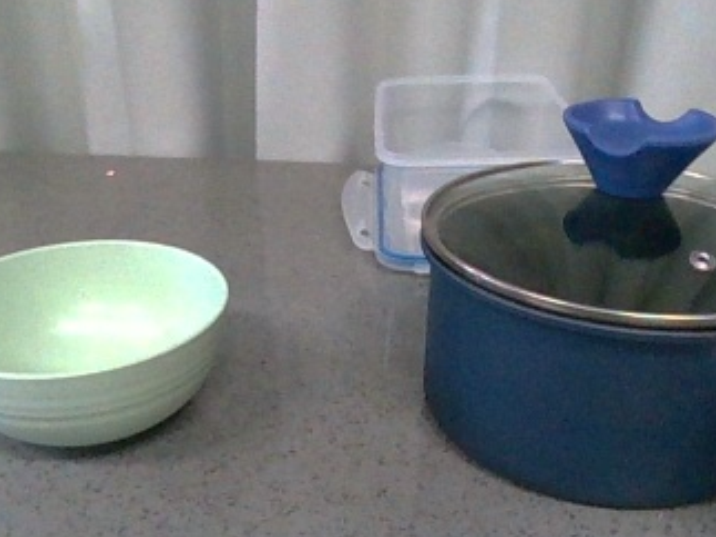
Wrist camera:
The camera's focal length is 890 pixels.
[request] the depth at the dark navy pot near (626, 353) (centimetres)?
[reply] 30.5 centimetres
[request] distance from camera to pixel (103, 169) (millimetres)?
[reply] 731 millimetres
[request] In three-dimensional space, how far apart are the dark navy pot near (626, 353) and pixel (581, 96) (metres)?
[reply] 0.453 metres
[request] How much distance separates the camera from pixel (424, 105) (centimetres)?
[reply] 72.7 centimetres
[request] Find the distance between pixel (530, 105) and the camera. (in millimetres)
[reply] 714 millimetres
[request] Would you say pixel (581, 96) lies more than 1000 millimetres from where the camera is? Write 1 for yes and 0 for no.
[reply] 0
